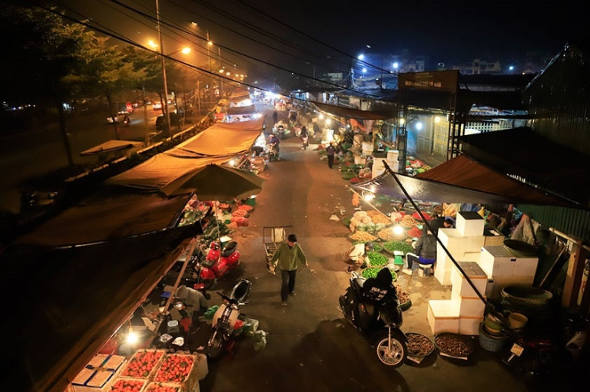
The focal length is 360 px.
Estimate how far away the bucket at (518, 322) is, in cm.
632.4
